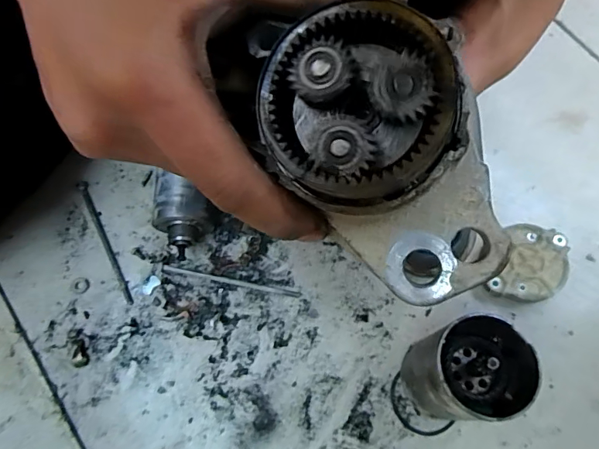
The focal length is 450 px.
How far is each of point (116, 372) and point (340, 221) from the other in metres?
0.294

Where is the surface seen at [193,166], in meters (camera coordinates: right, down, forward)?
(-0.032, -0.017, 0.135)

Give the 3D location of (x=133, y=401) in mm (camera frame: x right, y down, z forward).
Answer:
(-134, 143, 367)

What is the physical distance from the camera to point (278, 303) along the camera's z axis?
39.7cm

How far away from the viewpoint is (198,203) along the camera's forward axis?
1.233 feet

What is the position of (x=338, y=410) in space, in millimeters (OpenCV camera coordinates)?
(32, 151, 368)

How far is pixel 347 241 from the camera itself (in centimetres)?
16.4

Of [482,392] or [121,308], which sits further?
[121,308]

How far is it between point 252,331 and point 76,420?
15.5 cm

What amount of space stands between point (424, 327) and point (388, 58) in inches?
11.63

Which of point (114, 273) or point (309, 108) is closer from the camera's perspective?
point (309, 108)

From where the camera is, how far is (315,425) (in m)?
0.364

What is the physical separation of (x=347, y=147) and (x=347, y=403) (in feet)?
0.947

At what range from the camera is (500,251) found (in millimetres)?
152

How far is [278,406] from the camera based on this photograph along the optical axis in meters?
0.369

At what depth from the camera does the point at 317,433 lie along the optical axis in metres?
0.362

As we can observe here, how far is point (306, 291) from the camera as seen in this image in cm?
40.0

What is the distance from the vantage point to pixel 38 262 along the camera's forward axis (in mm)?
403

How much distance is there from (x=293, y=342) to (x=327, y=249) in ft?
0.287

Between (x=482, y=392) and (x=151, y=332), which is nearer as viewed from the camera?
(x=482, y=392)

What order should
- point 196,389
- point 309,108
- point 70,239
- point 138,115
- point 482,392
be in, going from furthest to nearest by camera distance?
1. point 70,239
2. point 196,389
3. point 482,392
4. point 309,108
5. point 138,115

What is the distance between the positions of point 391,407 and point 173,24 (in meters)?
0.335

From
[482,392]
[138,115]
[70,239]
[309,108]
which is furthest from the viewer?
[70,239]
